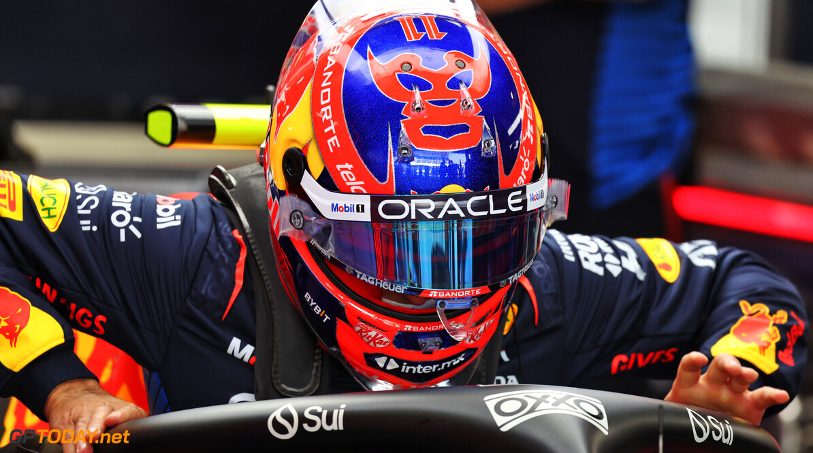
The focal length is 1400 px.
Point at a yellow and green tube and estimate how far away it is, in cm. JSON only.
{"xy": [208, 125], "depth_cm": 153.0}
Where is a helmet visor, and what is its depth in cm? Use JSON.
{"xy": [423, 236], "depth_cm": 128.2}
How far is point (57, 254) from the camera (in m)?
1.421
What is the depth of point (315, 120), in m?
1.347
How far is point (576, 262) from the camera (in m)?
1.564
